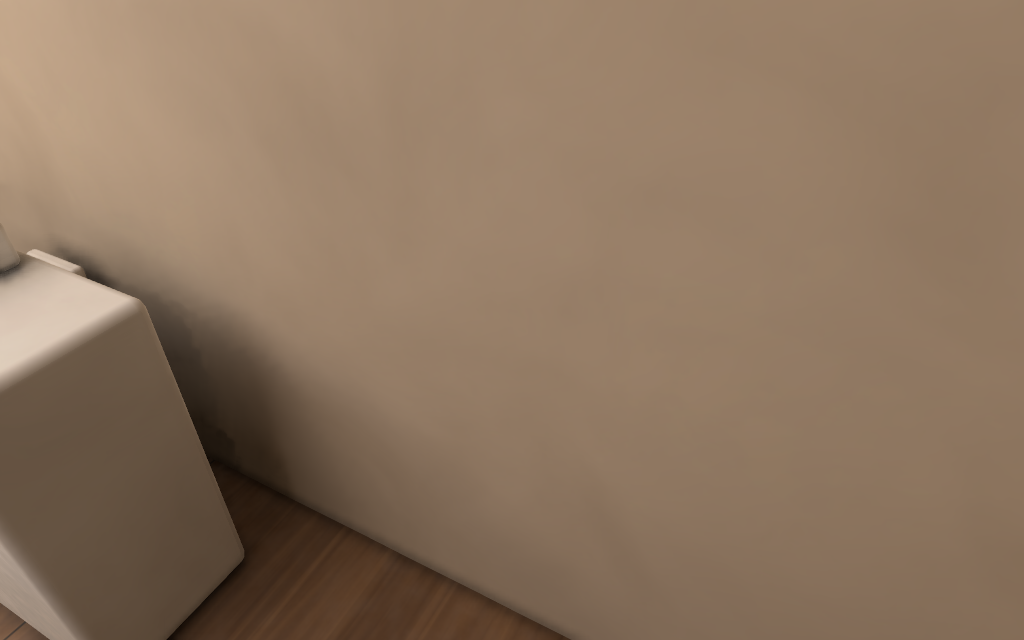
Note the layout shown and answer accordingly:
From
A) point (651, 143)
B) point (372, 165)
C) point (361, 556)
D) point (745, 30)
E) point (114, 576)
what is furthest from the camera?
point (361, 556)

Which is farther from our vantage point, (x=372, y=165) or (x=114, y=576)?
(x=114, y=576)

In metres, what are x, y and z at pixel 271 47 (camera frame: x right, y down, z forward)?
(-0.290, -0.328, 0.772)

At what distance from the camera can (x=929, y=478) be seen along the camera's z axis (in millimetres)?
666

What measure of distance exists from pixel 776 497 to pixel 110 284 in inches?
50.37

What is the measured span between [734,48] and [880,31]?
10.7 cm

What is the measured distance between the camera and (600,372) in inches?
31.59

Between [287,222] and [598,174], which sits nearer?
[598,174]

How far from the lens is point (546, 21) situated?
0.600 metres

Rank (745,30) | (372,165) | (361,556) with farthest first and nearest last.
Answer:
(361,556) → (372,165) → (745,30)

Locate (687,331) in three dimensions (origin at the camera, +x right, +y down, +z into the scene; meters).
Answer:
(0.194, 0.013, 0.710)

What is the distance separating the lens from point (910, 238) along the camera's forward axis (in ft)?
1.813

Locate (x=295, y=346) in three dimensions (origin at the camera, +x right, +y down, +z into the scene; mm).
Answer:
(-371, 45, 1098)

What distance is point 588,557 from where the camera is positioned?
1025 millimetres

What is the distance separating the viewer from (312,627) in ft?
3.946

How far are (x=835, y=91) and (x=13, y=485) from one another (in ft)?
3.431

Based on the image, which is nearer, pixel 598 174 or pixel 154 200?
pixel 598 174

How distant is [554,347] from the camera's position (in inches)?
32.14

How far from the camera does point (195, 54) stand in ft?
2.751

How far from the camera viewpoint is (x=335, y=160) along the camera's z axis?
82.2cm

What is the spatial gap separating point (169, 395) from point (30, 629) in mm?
603

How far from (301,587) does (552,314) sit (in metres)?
0.856

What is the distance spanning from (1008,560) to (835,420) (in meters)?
0.230
